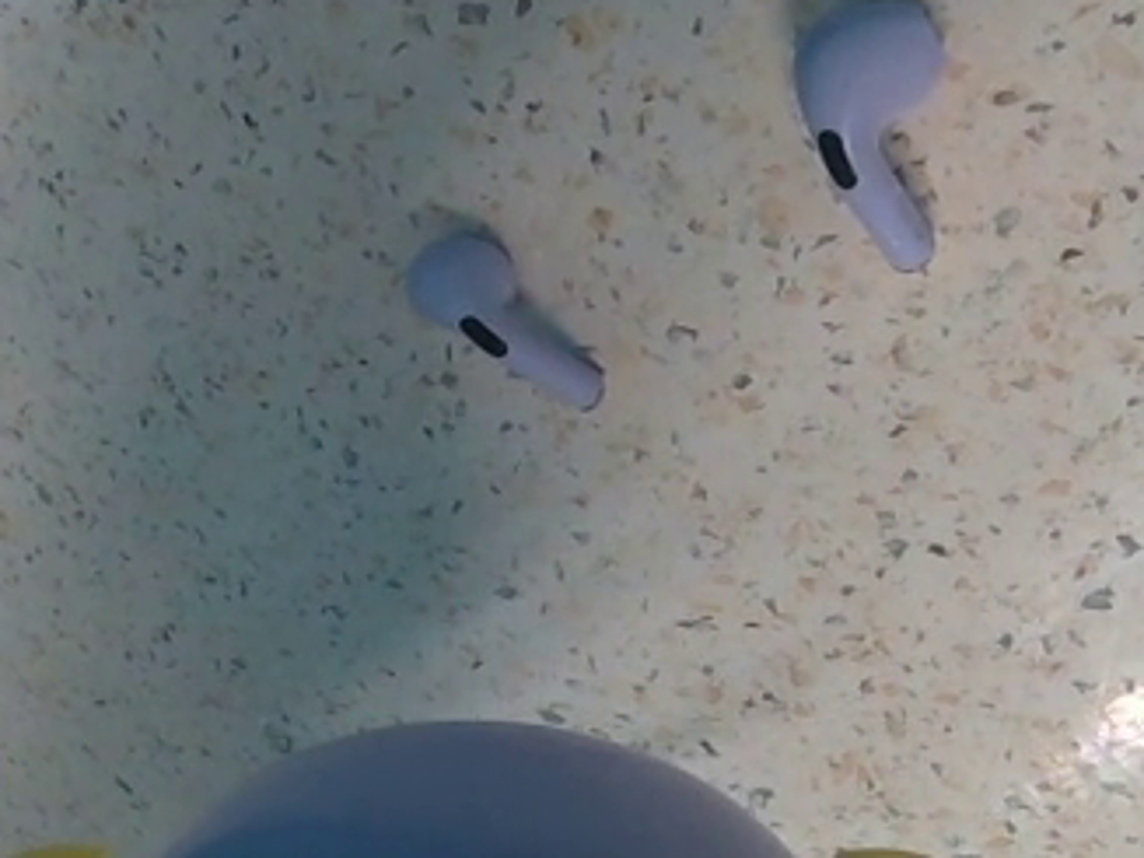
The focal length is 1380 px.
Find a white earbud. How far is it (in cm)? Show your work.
Position in the image: (467, 288)
Edges: (420, 253), (600, 367)
Apparent size = sqrt((600 - 420)^2 + (367 - 253)^2) = 213 px
Physical size ≈ 3.1 cm
Depth = focal length * physical size / apparent size = 1380 * 3.1 / 213 = 20.1 cm
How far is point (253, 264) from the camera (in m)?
0.225
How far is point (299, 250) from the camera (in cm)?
21.9
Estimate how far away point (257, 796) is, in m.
0.080
